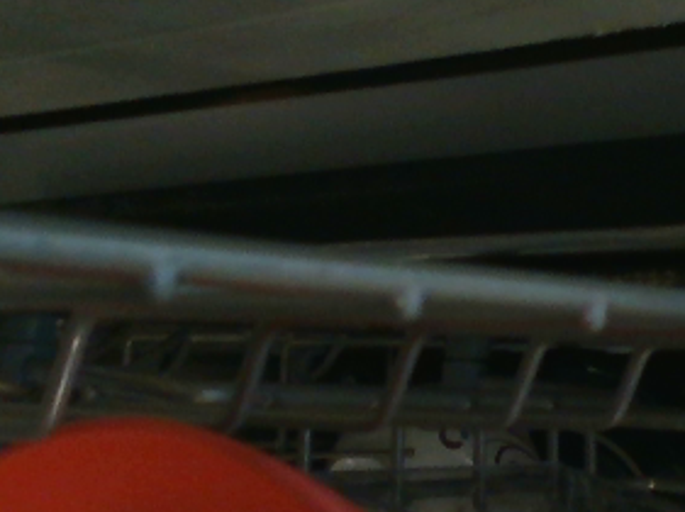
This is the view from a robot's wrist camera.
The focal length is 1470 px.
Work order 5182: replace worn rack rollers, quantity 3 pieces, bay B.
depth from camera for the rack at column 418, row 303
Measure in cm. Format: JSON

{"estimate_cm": 16.3}

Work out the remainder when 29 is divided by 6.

The remainder is 5.

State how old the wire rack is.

Can't tell from the photo.

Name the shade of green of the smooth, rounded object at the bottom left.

Red

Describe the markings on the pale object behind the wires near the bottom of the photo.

It has dark, curved markings on a pale surface.

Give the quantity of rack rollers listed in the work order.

The work order lists 3 pieces.

